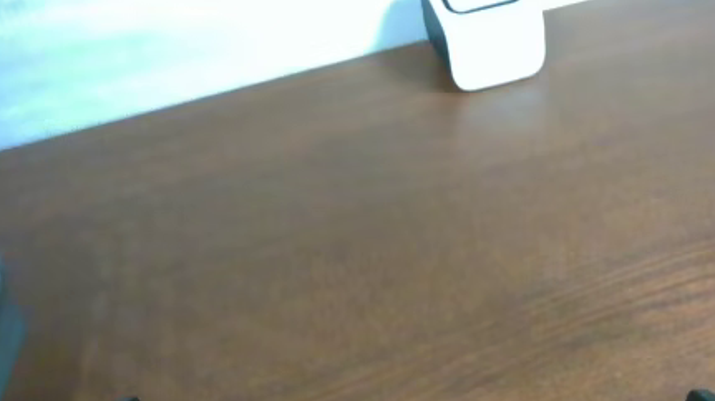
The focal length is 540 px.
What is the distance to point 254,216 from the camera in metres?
0.412

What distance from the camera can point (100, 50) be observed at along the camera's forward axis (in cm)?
55.7

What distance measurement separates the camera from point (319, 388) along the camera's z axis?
28.6cm

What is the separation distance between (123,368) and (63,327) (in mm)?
65

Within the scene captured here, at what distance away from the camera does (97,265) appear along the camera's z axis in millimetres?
402

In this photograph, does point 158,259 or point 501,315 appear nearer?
point 501,315

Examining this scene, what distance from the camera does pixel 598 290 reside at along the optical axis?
29.6 cm

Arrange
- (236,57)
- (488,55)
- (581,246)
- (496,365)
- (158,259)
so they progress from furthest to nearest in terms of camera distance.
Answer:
(236,57)
(488,55)
(158,259)
(581,246)
(496,365)

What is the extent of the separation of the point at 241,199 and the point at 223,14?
227 millimetres

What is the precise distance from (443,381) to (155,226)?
261mm

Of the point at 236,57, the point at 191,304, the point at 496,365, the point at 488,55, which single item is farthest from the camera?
the point at 236,57

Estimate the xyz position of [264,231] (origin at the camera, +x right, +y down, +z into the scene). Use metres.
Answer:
(-0.066, 0.023, 0.398)

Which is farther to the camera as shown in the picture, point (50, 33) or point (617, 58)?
point (50, 33)

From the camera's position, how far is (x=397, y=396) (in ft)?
0.891

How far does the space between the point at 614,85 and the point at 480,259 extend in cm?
24.1

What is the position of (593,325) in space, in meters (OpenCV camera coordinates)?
(0.129, 0.068, 0.278)

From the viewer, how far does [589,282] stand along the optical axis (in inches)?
11.88

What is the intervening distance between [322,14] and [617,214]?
0.373 meters

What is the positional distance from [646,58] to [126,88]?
20.21 inches

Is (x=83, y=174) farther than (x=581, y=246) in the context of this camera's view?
Yes

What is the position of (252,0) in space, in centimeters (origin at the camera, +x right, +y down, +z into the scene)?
(-10.1, -19.6, 55.7)

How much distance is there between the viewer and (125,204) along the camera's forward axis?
0.457 metres

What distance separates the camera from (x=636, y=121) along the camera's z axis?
1.355ft
